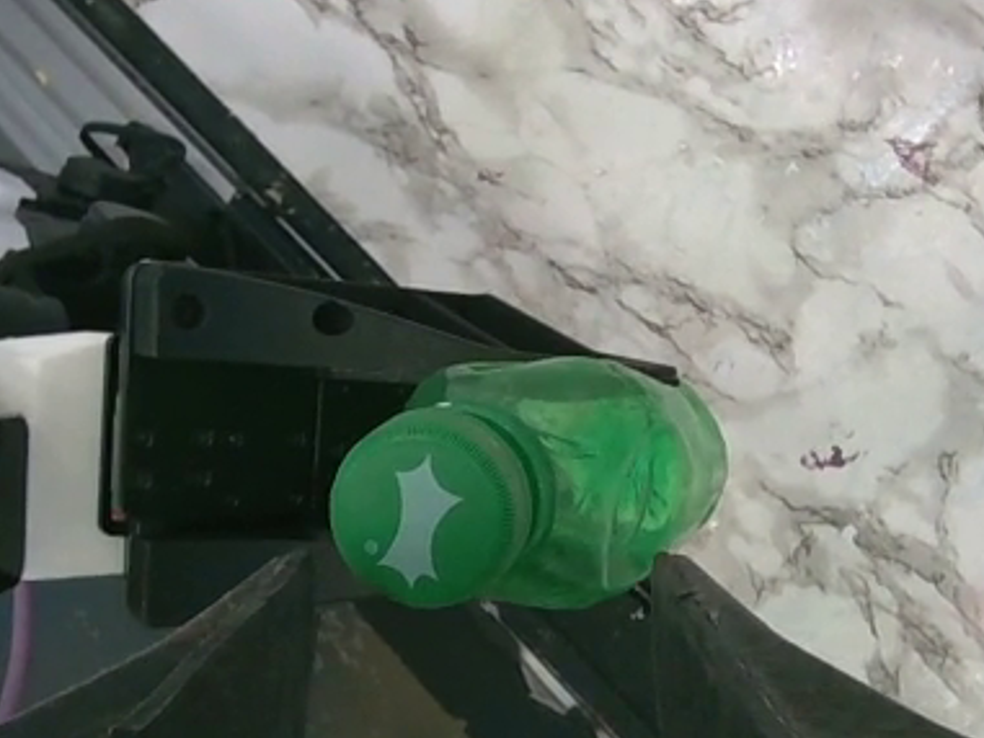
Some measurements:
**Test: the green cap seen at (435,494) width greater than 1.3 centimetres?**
Yep

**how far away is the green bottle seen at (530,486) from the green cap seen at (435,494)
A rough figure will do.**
2 centimetres

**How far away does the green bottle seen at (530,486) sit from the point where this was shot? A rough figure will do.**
16 centimetres

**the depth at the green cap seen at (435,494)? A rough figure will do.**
15 centimetres

